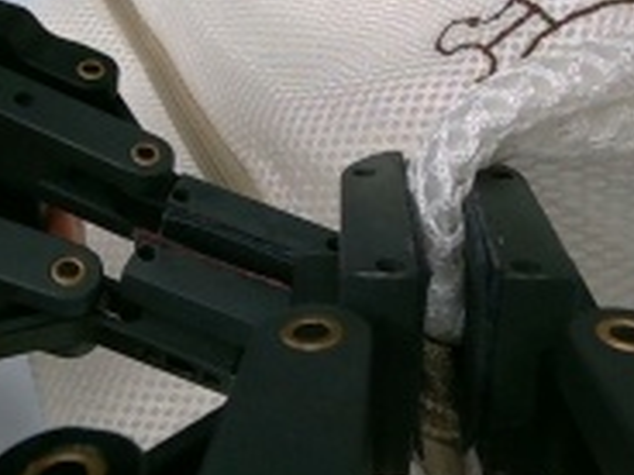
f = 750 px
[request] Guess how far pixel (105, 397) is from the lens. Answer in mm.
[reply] 246 mm
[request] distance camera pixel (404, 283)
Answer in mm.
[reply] 82 mm
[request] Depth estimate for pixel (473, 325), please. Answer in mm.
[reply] 88 mm
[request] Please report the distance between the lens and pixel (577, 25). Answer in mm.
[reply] 214 mm
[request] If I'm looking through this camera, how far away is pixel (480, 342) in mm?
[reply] 83 mm
